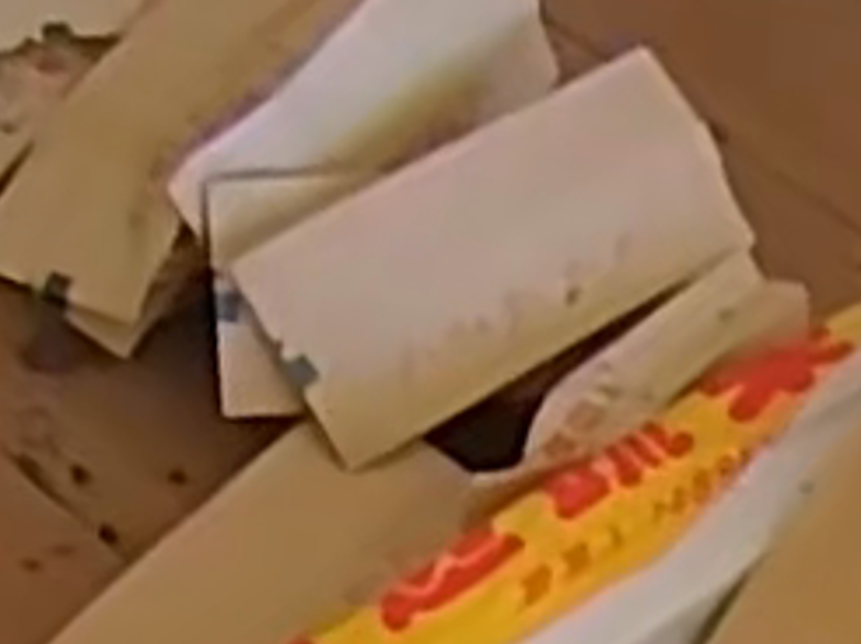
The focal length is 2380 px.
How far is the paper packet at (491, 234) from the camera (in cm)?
52.4
